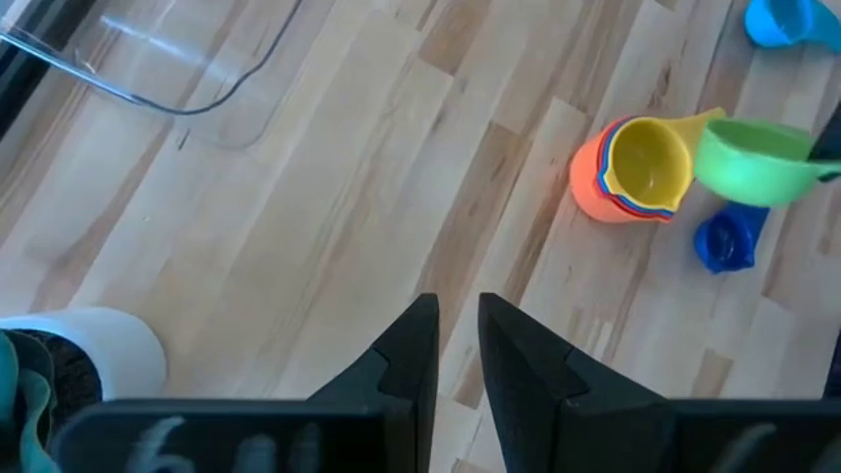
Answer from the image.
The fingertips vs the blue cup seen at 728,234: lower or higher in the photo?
Lower.
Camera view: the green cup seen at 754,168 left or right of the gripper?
Right.
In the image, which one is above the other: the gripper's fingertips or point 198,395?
The gripper's fingertips.
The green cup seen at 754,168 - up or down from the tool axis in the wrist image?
Up.
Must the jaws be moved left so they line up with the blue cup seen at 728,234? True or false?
False.
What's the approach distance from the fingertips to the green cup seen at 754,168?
Approx. 135 mm.
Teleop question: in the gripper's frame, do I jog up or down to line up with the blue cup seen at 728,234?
Down.
